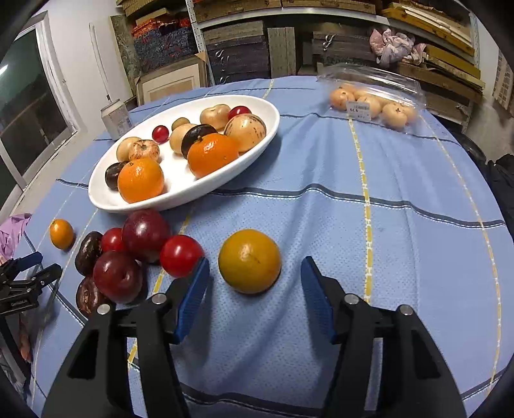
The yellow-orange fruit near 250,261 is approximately 38 millimeters in width.
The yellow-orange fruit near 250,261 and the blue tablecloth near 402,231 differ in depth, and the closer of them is the yellow-orange fruit.
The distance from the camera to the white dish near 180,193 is 137 millimeters.
